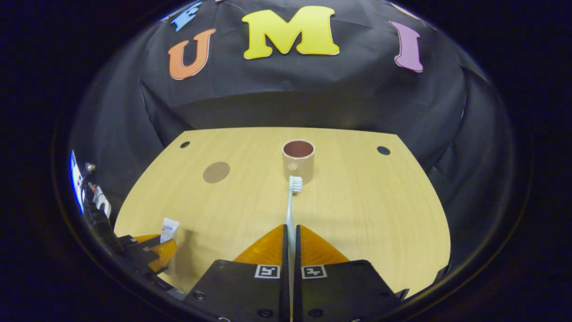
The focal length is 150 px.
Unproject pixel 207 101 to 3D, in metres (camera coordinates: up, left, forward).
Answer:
(0.313, 0.365, 0.565)

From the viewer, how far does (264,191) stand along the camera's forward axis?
0.355 meters

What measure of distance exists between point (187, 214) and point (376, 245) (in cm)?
45.0

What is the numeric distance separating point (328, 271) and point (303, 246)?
0.137 ft

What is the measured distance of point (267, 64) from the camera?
436 mm

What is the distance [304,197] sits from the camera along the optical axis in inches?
13.11

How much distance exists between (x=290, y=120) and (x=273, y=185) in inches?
13.47

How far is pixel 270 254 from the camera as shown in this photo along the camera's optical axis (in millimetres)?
86

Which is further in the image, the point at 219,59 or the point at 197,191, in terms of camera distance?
the point at 219,59

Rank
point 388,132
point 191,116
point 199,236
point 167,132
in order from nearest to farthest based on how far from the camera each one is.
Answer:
1. point 199,236
2. point 388,132
3. point 191,116
4. point 167,132

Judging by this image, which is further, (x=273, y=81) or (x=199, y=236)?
(x=273, y=81)

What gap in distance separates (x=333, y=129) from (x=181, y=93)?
0.775 m

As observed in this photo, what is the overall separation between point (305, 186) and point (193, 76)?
72.9 cm

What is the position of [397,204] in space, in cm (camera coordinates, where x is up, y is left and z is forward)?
(-12.2, -27.7, 27.8)

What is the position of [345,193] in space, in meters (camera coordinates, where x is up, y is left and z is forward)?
(-0.088, -0.144, 0.331)

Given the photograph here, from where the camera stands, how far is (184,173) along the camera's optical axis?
42.5 cm

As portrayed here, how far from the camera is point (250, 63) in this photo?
0.440m

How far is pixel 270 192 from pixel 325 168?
17.1 cm

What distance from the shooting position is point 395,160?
40.1cm

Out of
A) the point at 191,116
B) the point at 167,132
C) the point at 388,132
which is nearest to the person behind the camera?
the point at 388,132

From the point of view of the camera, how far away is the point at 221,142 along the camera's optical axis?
1.836 ft

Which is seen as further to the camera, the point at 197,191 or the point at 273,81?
the point at 273,81

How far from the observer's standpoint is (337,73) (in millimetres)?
413
